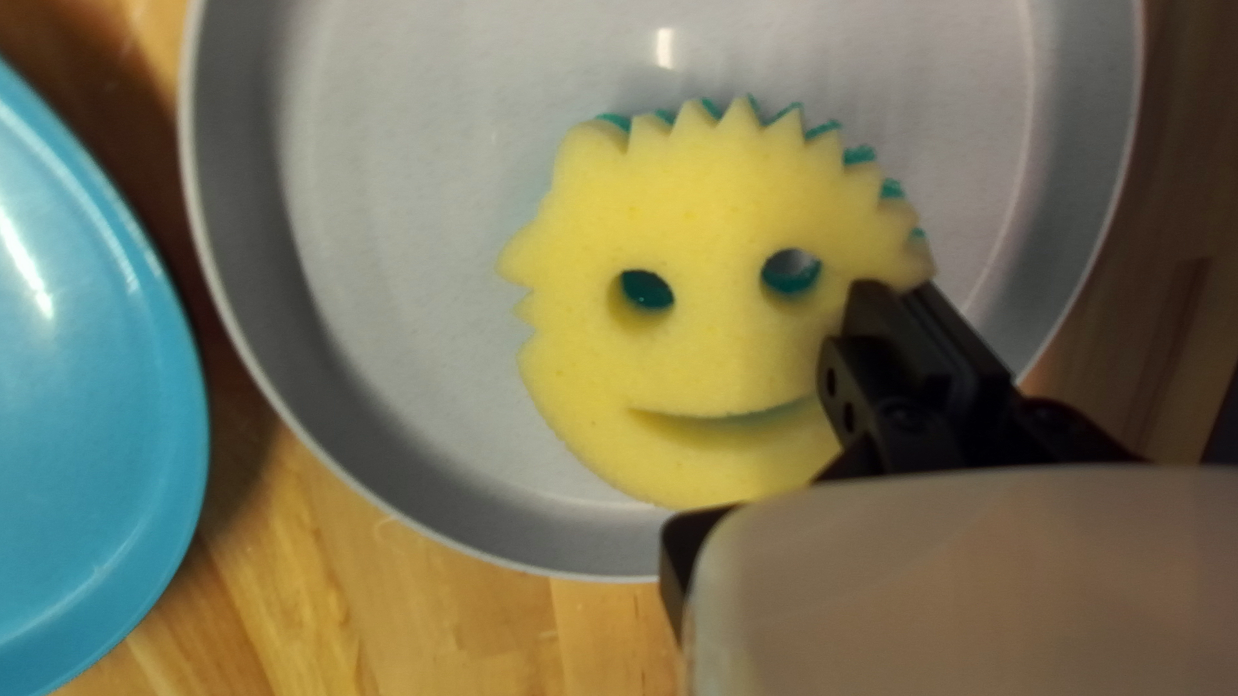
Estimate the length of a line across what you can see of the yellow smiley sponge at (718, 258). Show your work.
Actual size ≈ 9.9 cm
Endpoints: (603, 479), (800, 104)
Size in the image = √((800 - 603)² + (479 - 104)²) = 424 px
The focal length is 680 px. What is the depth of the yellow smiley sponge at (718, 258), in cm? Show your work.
Depth = focal length × actual size / size in the image = 680 × 9.9 / 424 = 15.9 cm
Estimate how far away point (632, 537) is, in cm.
23.9
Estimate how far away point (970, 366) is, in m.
0.118
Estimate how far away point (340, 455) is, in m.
0.189
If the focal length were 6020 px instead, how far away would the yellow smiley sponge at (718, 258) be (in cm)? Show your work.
Depth = focal length × actual size / size in the image = 6020 × 9.9 / 424 = 140.6 cm
